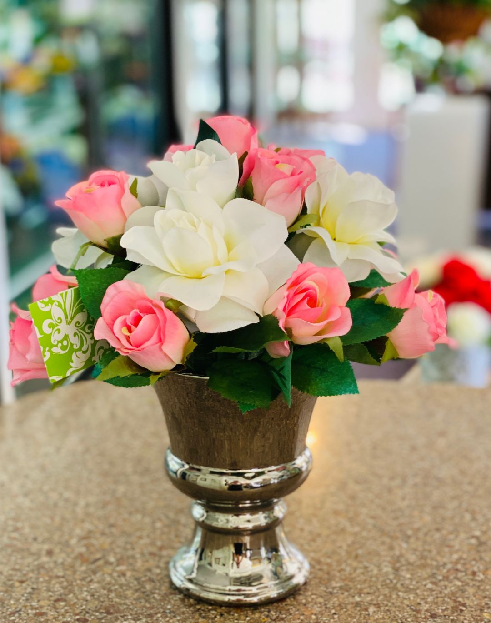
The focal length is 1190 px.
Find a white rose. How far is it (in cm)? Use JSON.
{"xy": [210, 257], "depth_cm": 76.2}
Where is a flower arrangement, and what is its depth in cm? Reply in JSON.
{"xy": [236, 272], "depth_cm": 76.7}
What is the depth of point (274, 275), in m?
0.778
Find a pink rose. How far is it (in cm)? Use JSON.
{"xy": [310, 307], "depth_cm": 77.0}
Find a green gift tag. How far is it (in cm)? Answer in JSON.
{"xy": [65, 334], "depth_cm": 79.8}
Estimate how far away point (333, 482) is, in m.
1.107
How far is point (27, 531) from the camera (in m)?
1.005
